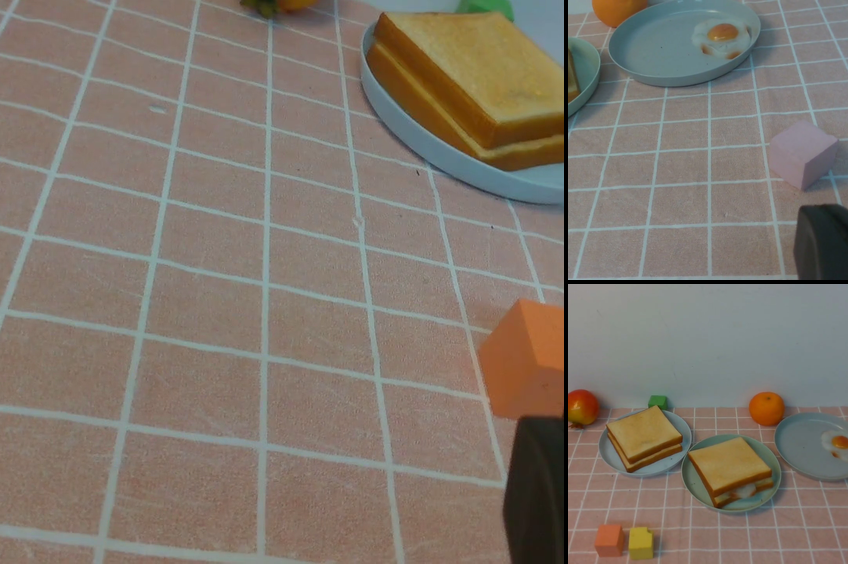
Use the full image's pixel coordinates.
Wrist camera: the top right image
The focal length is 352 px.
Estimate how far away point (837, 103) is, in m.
0.33
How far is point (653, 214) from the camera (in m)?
0.28
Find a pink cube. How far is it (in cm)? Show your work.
Position in the image: (802, 154)
Edge pixels: (773, 138), (828, 170)
Apparent size = sqrt((828 - 773)^2 + (170 - 138)^2) = 64 px
Real size ≈ 5.0 cm
Distance = focal length * real size / apparent size = 352 * 5.0 / 64 = 27.5 cm
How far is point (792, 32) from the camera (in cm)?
43.1
